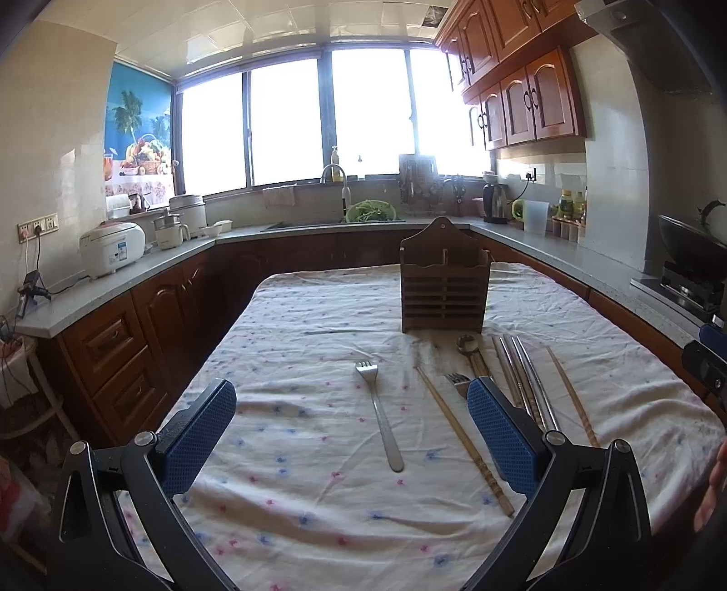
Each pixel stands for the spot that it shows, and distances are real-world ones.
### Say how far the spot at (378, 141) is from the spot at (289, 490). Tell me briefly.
approx 220 cm

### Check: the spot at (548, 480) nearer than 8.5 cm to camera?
Yes

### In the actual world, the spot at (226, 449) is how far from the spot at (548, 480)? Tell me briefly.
Roughly 29 cm in a straight line.

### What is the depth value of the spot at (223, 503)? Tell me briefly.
18 cm or so.

